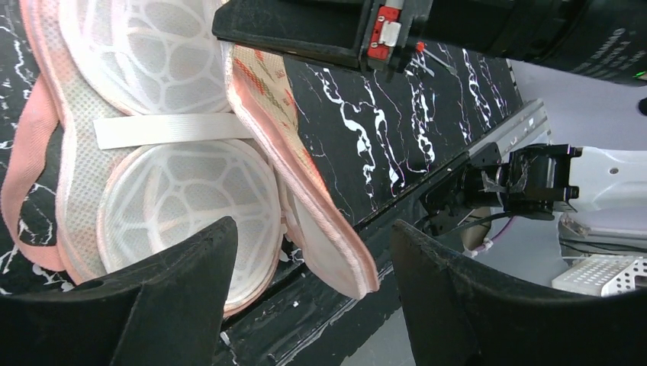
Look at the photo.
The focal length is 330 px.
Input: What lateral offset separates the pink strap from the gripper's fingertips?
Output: left by 7.8 inches
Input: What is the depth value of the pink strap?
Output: roughly 9.2 inches
